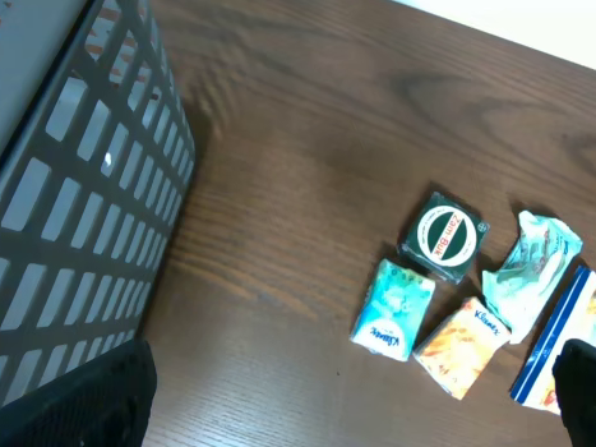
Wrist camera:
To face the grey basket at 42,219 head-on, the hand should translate 11.8 cm to the left and 0.2 cm up.
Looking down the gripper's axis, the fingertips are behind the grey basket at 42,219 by 7.0 cm.
